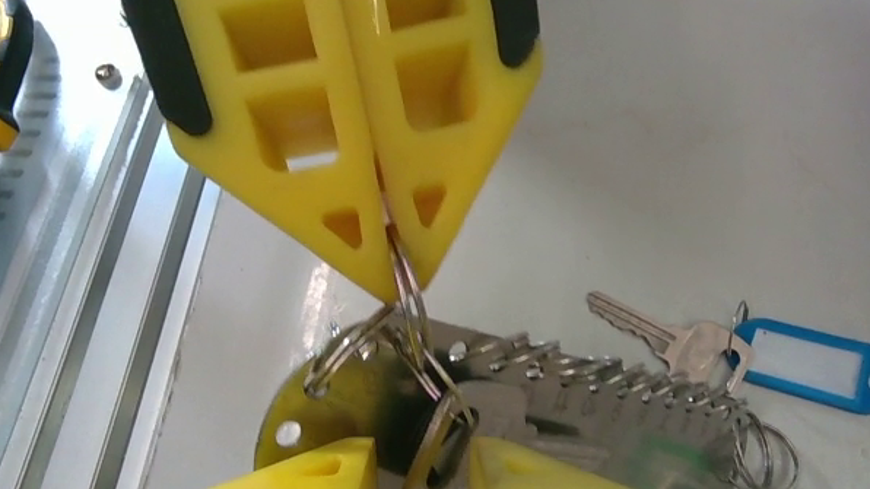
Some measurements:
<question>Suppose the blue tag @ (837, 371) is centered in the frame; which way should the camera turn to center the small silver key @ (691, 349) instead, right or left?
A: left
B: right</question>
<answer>A</answer>
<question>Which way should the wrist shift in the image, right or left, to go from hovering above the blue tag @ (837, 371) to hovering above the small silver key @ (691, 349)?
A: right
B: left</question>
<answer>B</answer>
